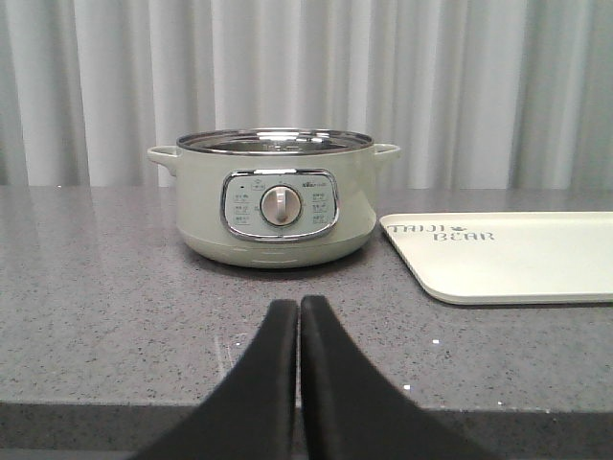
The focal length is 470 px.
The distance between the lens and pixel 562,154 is 913 millimetres.
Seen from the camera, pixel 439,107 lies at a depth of 904 millimetres.
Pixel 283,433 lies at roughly 65 millimetres from the camera.
